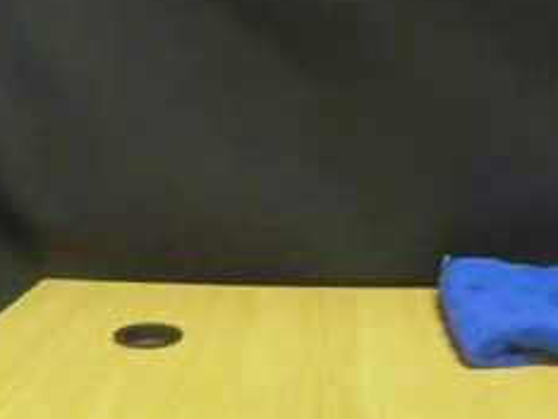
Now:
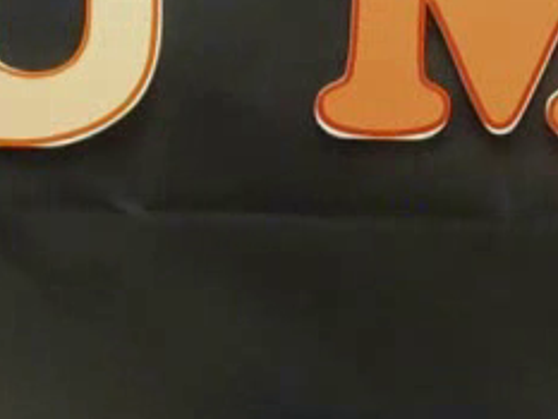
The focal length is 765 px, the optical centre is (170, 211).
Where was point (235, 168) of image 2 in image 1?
out of view
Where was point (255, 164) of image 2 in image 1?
out of view
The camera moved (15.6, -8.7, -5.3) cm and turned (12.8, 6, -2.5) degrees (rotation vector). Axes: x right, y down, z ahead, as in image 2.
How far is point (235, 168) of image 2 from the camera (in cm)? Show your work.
Match in image 1: out of view, so can't triangulate
Depth ≈ 67.7 cm
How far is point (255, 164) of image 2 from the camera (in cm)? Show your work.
Match in image 1: out of view, so can't triangulate
Depth ≈ 67.4 cm
